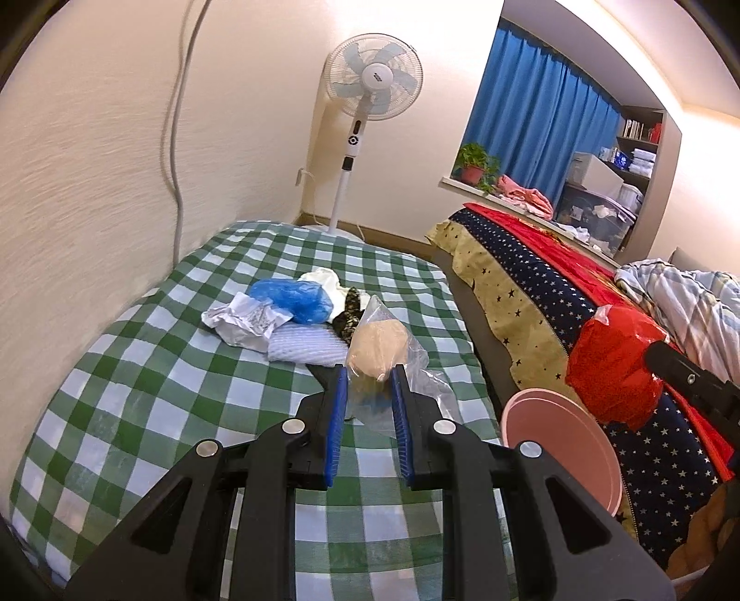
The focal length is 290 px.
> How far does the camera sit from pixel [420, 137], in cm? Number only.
135.7
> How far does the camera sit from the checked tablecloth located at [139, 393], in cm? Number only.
17.4
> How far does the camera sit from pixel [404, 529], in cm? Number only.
16.5
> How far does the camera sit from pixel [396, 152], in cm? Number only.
139.8
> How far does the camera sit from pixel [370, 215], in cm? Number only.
158.1
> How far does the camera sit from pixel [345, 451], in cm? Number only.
22.0
